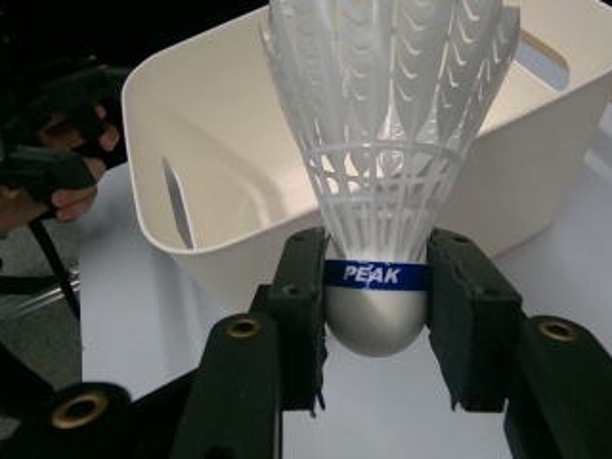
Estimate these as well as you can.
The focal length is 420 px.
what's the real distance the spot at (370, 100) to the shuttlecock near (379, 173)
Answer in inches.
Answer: Approximately 0.5 inches.
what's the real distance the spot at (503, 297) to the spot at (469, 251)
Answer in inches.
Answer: Approximately 0.6 inches.
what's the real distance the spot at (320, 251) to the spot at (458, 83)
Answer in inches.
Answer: Approximately 1.6 inches.
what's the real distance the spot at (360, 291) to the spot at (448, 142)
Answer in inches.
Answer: Approximately 1.3 inches.
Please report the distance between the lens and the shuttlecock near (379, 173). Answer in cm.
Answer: Approximately 7.3 centimeters.
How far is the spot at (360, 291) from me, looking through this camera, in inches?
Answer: Approximately 3.0 inches.
